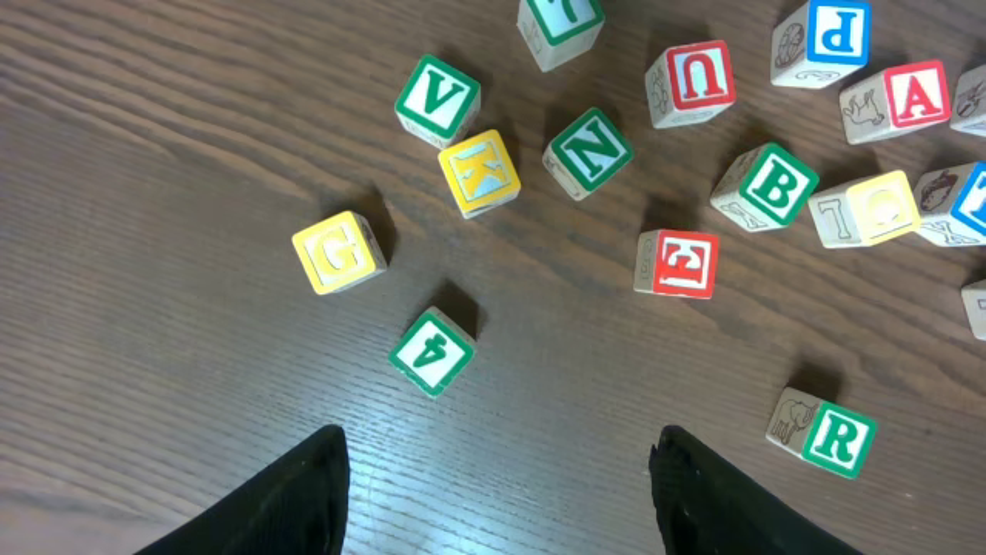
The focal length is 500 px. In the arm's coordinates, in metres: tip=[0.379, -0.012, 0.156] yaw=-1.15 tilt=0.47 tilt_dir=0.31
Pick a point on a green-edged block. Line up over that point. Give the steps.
Green-edged block: at (433, 353)
Spot straight below the gripper: (478, 355)
Error right in the image ≈ -0.020 m
Error up in the image ≈ 0.001 m
Image right, in the arm's axes = (cos(yaw), sin(yaw)) = (cos(-1.15), sin(-1.15)) = (0.408, -0.913)
Image up, in the arm's axes = (-sin(yaw), cos(yaw)) = (0.913, 0.408)
Move = error right × image right + error up × image up = -0.020 × (0.408, -0.913) + 0.001 × (0.913, 0.408) = (-0.007, 0.019) m
New position = tip + move = (0.379, -0.012) + (-0.007, 0.019) = (0.372, 0.007) m
Length of the move = √((-0.007)² + 0.019²) = 0.02025 m
Lined up to begin with (within 0.02 m)? 0.02025 ≥ 0.02, so no
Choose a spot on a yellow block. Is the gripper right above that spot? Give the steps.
Yellow block: at (882, 199)
Spot straight below the gripper: (478, 355)
Error right in the image ≈ 0.190 m
Error up in the image ≈ 0.075 m
Image right, in the arm's axes = (cos(yaw), sin(yaw)) = (cos(-1.15), sin(-1.15)) = (0.408, -0.913)
Image up, in the arm's axes = (-sin(yaw), cos(yaw)) = (0.913, 0.408)
Move = error right × image right + error up × image up = 0.190 × (0.408, -0.913) + 0.075 × (0.913, 0.408) = (0.146, -0.143) m
New position = tip + move = (0.379, -0.012) + (0.146, -0.143) = (0.525, -0.155) m
Length of the move = √(0.146² + (-0.143)²) = 0.204 m
Lined up (within 0.02 m)? 0.204 ≥ 0.02, so no
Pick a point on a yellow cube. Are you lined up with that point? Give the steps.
Yellow cube: at (478, 167)
Spot straight below the gripper: (478, 355)
Error right in the image ≈ -0.001 m
Error up in the image ≈ 0.086 m
Image right, in the arm's axes = (cos(yaw), sin(yaw)) = (cos(-1.15), sin(-1.15)) = (0.408, -0.913)
Image up, in the arm's axes = (-sin(yaw), cos(yaw)) = (0.913, 0.408)
Move = error right × image right + error up × image up = -0.001 × (0.408, -0.913) + 0.086 × (0.913, 0.408) = (0.078, 0.036) m
New position = tip + move = (0.379, -0.012) + (0.078, 0.036) = (0.457, 0.024) m
Length of the move = √(0.078² + 0.036²) = 0.086 m
Lined up (within 0.02 m)? 0.086 ≥ 0.02, so no
